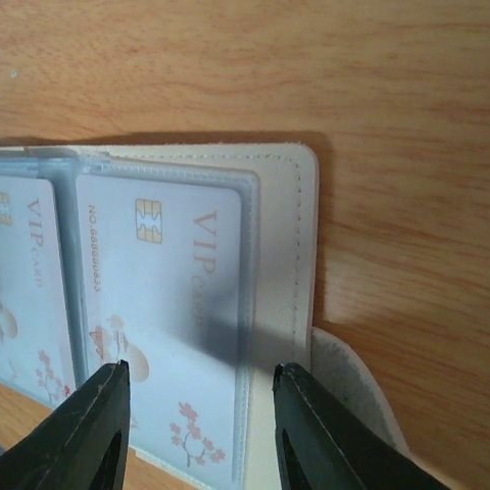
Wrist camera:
distance camera the white card at (8, 211)
[meters] About 0.140 meters.
I need the distance between the fingertips and the card holder at (274, 178). [meters] About 0.051 meters.
In the wrist-mounted camera's picture, how far above or below the tool's aim does the white card at (8, 211) appear, in meters? Up by 0.021 meters.
